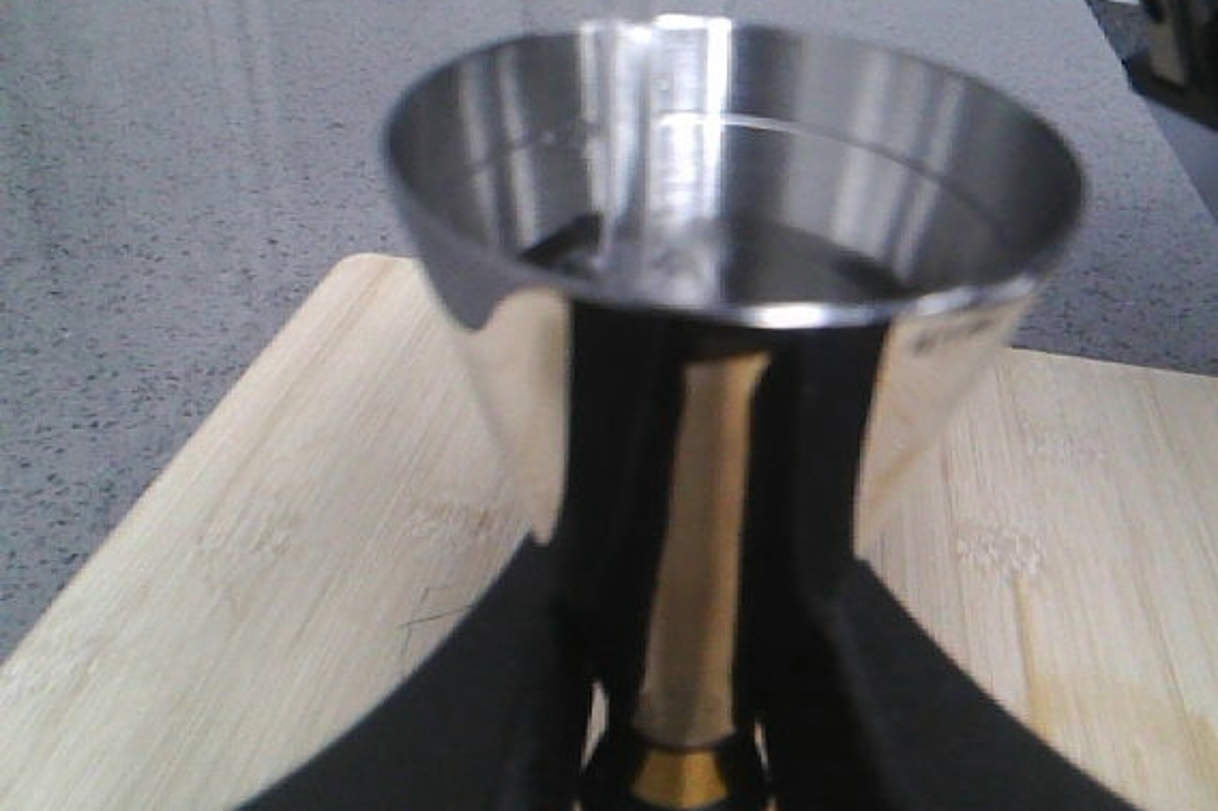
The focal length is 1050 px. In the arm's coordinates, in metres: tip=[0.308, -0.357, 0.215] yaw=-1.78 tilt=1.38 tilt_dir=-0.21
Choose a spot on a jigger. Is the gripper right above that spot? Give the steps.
Jigger: at (725, 318)
Where the gripper would land: (683, 571)
Gap right in the picture ≈ 0.000 m
Gap up in the picture ≈ -0.038 m (measured parallel to the ground, though from here the point appears above the landing spot)
Picture right, in the arm's axes = (cos(yaw), sin(yaw)) = (cos(-1.78), sin(-1.78)) = (-0.208, -0.978)
Picture up, in the arm's axes = (-sin(yaw), cos(yaw)) = (0.978, -0.208)
Move = gap right · picture right + gap up · picture up = 0.000 · (-0.208, -0.978) + (-0.038) · (0.978, -0.208) = (-0.037, 0.008) m
New position = tip + move = (0.308, -0.357) + (-0.037, 0.008) = (0.271, -0.349) m
Distance to move = √((-0.037)² + 0.008²) = 0.038 m
Lined up (within 0.02 m)? 0.038 ≥ 0.02, so no
